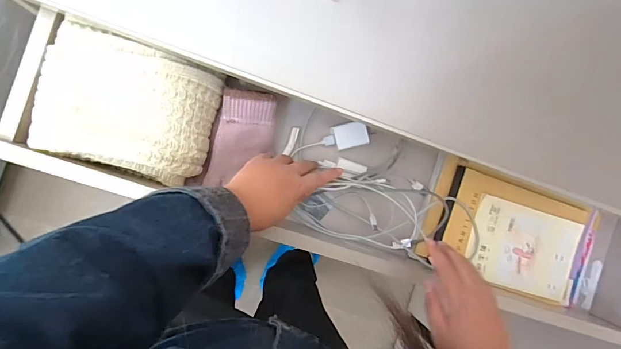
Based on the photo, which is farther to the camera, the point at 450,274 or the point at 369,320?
the point at 369,320

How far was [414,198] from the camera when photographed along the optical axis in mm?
582

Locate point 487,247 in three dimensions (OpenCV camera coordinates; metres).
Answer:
(0.260, 0.108, 0.563)

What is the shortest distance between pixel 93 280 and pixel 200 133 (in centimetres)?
25.8

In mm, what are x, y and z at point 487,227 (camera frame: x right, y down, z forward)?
(263, 78, 566)

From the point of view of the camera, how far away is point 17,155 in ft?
1.360

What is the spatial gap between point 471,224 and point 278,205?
0.309m

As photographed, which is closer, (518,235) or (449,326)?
(449,326)

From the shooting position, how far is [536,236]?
0.572 metres

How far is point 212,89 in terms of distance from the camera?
468mm

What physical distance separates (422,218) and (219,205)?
34.0cm

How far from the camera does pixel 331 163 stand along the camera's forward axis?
1.756 feet

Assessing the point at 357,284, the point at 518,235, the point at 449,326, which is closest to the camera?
the point at 449,326

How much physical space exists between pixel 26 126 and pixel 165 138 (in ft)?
0.478

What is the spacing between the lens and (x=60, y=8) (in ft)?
1.376

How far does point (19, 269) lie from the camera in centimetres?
21.9

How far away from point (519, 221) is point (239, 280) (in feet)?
2.796

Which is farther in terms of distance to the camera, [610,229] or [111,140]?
[610,229]

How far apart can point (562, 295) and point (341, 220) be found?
1.182 ft

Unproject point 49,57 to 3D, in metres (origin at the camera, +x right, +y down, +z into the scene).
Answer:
(-0.287, -0.129, 0.420)

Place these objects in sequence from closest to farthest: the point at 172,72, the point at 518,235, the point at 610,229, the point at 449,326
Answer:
the point at 449,326, the point at 172,72, the point at 518,235, the point at 610,229

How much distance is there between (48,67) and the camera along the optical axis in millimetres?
419

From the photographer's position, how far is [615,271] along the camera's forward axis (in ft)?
1.992
